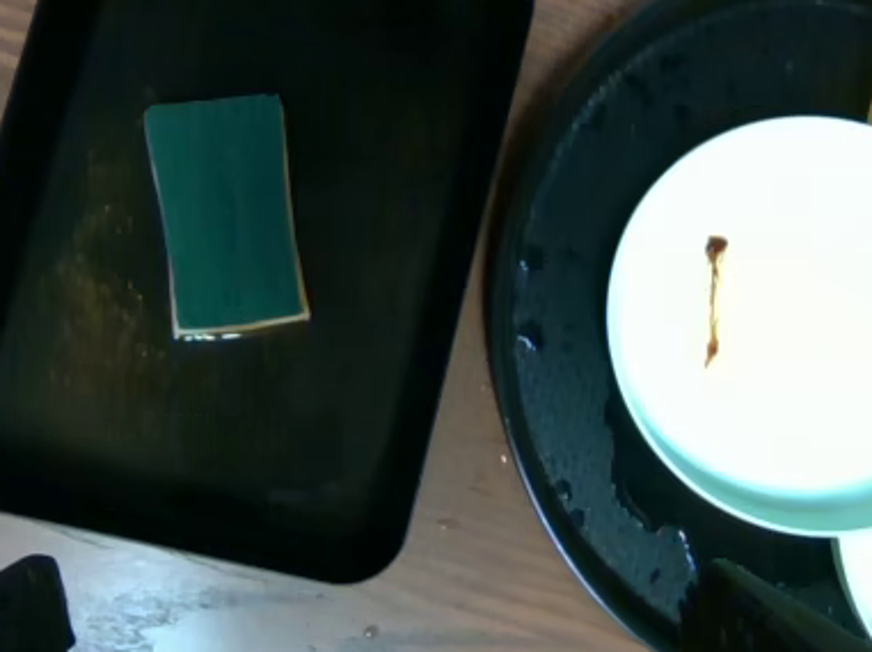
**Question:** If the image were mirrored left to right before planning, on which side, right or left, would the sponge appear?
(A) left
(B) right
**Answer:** (B)

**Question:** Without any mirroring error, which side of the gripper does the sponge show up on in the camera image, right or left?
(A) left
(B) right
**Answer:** (A)

